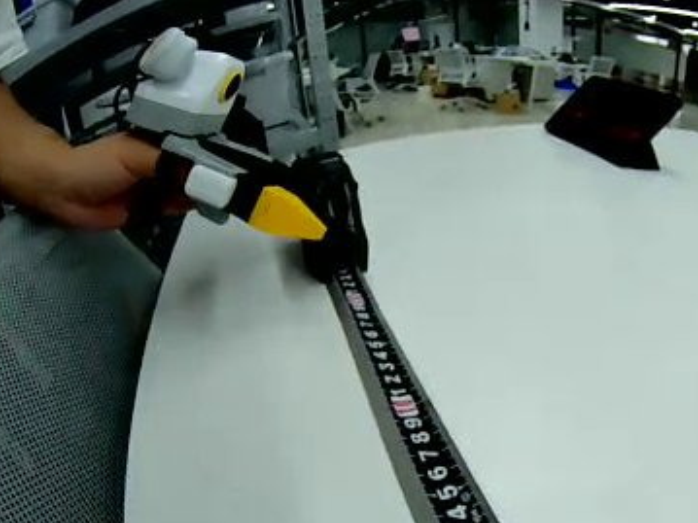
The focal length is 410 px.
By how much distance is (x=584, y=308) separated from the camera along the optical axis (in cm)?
22.5

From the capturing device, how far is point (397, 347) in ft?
0.73

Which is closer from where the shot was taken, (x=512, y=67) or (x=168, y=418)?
(x=168, y=418)

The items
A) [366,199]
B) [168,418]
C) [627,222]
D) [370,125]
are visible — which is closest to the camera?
[168,418]

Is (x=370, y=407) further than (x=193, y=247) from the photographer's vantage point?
No

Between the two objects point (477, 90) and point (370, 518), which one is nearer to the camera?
point (370, 518)

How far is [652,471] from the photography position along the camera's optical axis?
4.99 inches

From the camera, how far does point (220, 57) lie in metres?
0.26

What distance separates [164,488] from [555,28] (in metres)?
6.24

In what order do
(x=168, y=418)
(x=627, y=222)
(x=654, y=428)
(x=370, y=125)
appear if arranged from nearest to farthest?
(x=654, y=428)
(x=168, y=418)
(x=627, y=222)
(x=370, y=125)

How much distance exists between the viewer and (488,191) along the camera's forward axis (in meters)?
0.39

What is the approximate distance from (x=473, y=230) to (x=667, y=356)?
18.2cm

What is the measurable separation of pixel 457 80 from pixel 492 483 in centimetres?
522.1

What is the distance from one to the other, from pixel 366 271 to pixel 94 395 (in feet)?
0.75

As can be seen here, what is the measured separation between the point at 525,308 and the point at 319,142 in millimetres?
1104

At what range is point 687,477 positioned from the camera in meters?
0.12

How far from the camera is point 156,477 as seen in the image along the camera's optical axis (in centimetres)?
18.5

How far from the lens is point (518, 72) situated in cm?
410.6

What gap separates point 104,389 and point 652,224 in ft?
1.57

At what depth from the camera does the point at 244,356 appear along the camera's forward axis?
0.25 meters

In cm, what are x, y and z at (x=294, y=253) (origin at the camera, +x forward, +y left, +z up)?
(35.7, 4.7, 0.8)

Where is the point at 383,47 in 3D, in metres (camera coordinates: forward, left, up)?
(5.527, -0.312, 3.198)

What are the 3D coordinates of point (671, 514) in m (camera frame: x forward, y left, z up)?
(0.107, -0.132, -0.100)
